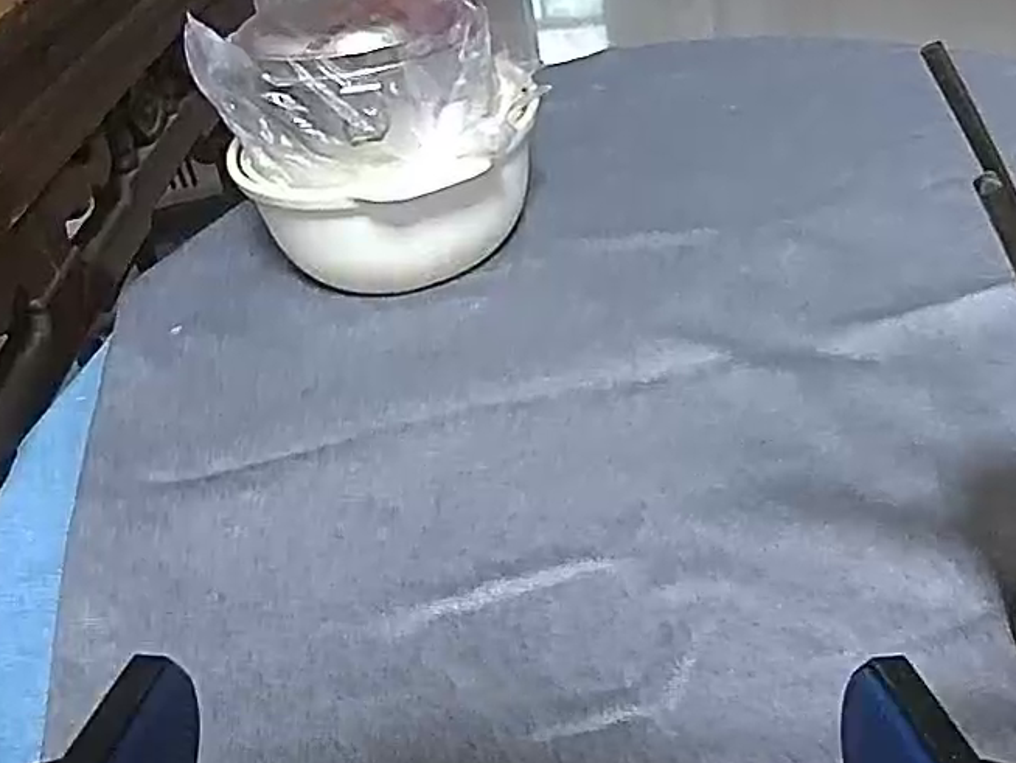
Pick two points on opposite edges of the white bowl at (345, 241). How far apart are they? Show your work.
True size ≈ 14.9 cm
Edges: (267, 224), (527, 188)
Size in pixels = √((527 − 267)² + (224 − 188)²) = 262 px
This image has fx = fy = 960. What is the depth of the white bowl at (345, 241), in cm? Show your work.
Distance from the camera = focal length × true size / size in pixels = 960 × 14.9 / 262 = 54.6 cm
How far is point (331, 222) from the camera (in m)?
0.50
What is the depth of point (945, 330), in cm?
45.8
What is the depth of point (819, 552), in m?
0.37
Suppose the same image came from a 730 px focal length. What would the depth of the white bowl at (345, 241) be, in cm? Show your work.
Distance from the camera = focal length × true size / size in pixels = 730 × 14.9 / 262 = 41.5 cm
